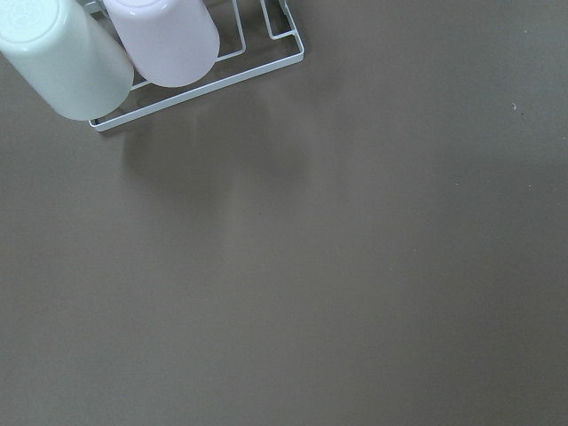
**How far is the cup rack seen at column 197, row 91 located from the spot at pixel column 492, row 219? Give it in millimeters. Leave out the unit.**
324

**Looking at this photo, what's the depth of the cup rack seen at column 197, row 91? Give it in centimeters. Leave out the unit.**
42.2

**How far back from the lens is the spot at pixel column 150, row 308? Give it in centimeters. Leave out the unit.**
40.0

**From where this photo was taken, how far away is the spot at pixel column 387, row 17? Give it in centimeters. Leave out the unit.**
44.3

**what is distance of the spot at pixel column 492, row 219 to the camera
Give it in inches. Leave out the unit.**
16.3

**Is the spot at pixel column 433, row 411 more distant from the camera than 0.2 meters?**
yes

